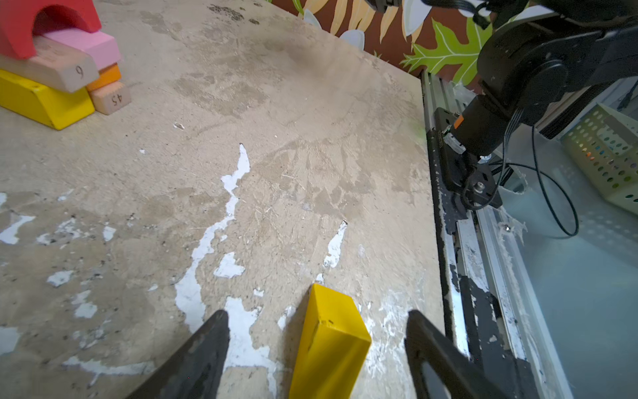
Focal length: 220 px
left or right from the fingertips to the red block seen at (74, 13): left
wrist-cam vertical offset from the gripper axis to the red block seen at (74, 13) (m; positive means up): 0.12
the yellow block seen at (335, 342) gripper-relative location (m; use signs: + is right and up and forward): (0.01, -0.02, 0.01)
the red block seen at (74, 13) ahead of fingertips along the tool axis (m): 0.12
